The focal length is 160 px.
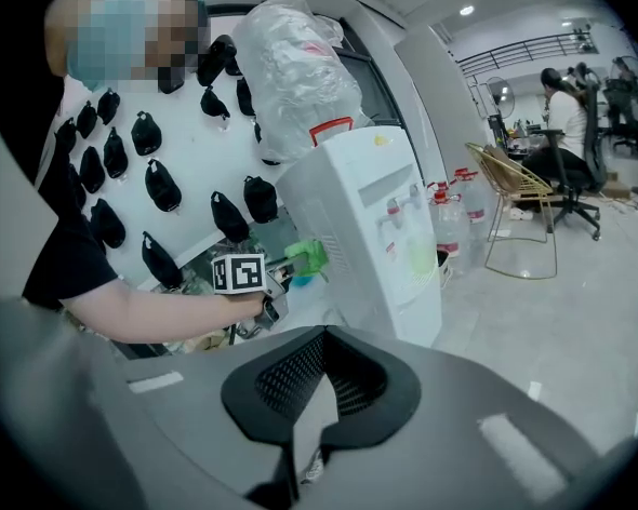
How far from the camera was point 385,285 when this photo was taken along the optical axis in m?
0.330

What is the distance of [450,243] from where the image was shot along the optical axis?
0.737 m

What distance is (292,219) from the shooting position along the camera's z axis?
49.2 cm

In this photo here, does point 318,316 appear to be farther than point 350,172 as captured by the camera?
Yes

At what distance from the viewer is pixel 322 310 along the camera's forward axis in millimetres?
675

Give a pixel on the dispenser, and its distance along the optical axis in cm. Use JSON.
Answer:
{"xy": [372, 235], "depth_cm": 29.2}

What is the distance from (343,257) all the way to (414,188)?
237 mm

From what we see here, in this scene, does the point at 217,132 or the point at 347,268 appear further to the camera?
the point at 217,132

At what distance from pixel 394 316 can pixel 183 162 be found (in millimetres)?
1053

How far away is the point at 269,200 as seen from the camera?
794 millimetres

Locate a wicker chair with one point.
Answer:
(513,202)

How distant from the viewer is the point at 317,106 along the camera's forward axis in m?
0.267

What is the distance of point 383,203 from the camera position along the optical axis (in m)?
0.325

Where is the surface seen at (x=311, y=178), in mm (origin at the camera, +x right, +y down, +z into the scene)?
(-14, -146, 294)

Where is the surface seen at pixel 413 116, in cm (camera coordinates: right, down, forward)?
(88.3, -130.4, 109.5)

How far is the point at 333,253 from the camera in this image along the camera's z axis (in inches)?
16.09

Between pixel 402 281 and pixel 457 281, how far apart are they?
677 mm

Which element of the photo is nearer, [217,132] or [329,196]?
[329,196]

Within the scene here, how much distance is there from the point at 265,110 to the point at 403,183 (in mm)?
377
